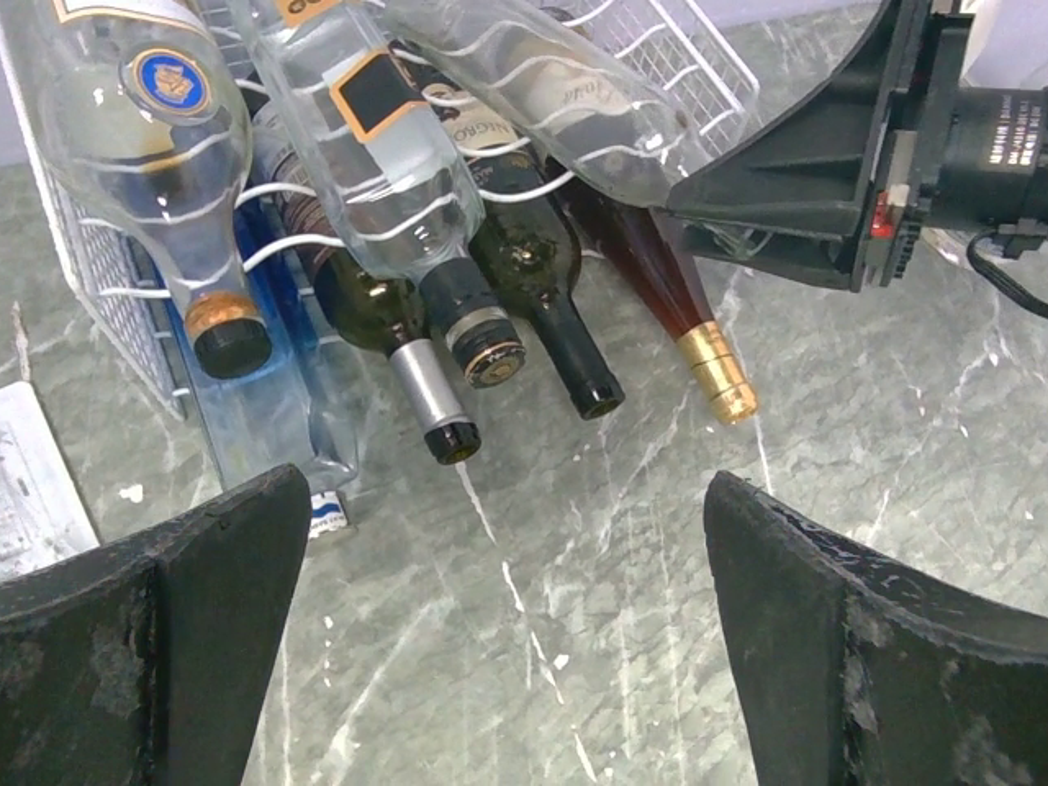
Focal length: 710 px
Is it true that the black cap at <233, 343> is anywhere but the right half of the image?
Options: no | yes
Answer:
yes
Relative to the bottle at <128, 97>, is steering to the right a move toward or away from it?
Options: away from | toward
Answer:
away from
Suppose the wrist-camera picture is spun 180 degrees. Of the bottle at <128, 97> or the black cap at <233, 343>, which ends up closer to the image's bottom?
Options: the bottle | the black cap
Answer:
the bottle
Suppose the image is mirrored top-to-bottom; is the black cap at <233, 343> then positioned lower in it than the bottle at <128, 97>?
Options: no | yes
Answer:
no
